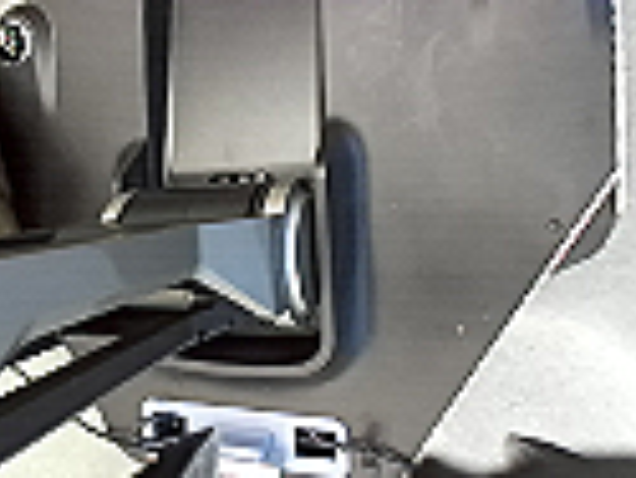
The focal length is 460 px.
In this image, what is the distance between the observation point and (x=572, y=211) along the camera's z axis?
35.0cm

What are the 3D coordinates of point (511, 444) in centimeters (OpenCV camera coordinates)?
(4.4, 4.7, 10.7)

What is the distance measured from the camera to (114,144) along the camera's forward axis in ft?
1.568

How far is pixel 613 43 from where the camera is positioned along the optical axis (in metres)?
0.340

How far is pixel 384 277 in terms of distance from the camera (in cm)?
38.0

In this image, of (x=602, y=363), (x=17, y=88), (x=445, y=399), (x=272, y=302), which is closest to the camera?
(x=272, y=302)

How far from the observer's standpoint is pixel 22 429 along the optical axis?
0.175m

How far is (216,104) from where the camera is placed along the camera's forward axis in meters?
0.483

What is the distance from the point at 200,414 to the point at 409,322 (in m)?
0.228

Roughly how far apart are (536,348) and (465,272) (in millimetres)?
358

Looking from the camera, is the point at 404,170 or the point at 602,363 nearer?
the point at 404,170

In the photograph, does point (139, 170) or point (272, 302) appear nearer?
point (272, 302)

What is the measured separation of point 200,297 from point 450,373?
205 millimetres

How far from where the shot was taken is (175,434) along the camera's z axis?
0.463 metres

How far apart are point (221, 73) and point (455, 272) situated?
0.314 metres

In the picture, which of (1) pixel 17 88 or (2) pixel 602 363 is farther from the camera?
(2) pixel 602 363

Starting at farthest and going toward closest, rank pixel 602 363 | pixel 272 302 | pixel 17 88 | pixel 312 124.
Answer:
pixel 602 363 > pixel 17 88 > pixel 312 124 > pixel 272 302

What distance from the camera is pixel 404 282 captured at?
37.7 cm

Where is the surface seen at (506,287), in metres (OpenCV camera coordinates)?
(0.145, 0.037, 0.360)

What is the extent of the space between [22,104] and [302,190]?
0.376m

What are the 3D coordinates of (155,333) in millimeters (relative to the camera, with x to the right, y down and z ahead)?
(-95, 55, 263)

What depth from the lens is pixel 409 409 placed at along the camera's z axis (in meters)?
0.380

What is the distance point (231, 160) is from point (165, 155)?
0.078 meters
